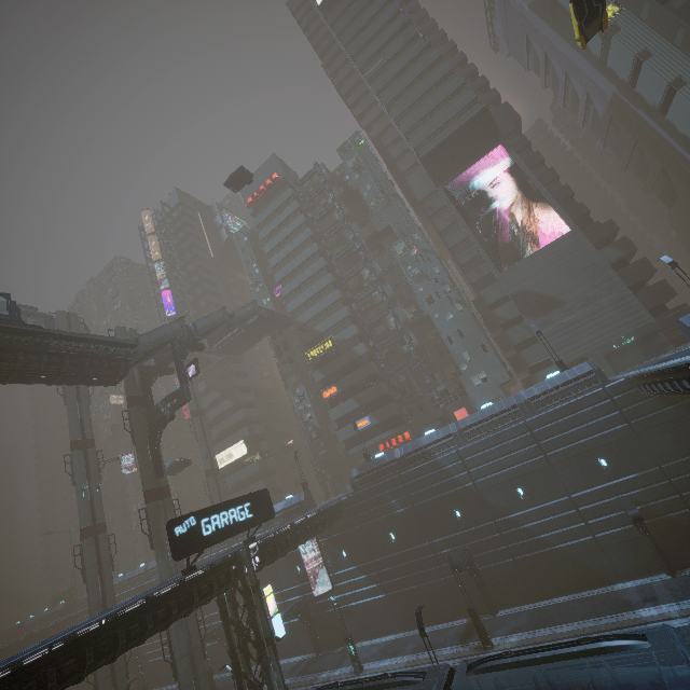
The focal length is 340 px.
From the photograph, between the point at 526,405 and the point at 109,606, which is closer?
the point at 526,405

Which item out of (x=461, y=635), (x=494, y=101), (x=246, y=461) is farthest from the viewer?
(x=246, y=461)

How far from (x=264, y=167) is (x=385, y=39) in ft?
85.7

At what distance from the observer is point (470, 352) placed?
1674 inches

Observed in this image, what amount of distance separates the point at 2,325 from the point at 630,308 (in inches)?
2046

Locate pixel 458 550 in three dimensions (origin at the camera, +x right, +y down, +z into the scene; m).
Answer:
(9.22, 16.65, 27.97)

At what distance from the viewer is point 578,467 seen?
25.8 metres

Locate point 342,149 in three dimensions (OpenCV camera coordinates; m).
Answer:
(-0.44, -32.15, 56.69)

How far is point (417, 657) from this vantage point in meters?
25.6

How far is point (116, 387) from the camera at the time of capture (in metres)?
79.8

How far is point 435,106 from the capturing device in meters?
44.3

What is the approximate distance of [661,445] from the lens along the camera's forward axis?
933 inches

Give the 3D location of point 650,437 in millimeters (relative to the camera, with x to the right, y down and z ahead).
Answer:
(21290, 6421, 24031)

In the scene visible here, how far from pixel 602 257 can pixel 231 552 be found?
42.8 metres

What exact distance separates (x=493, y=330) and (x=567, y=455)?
2074cm

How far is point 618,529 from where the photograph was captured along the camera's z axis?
24.1 meters

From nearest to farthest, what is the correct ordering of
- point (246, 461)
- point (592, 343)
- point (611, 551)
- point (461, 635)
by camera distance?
1. point (611, 551)
2. point (461, 635)
3. point (592, 343)
4. point (246, 461)

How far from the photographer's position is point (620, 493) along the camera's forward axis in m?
24.3

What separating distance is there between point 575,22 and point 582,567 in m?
36.4

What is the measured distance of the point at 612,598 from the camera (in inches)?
885

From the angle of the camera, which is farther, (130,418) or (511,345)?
(511,345)

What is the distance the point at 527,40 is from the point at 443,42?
2527 cm
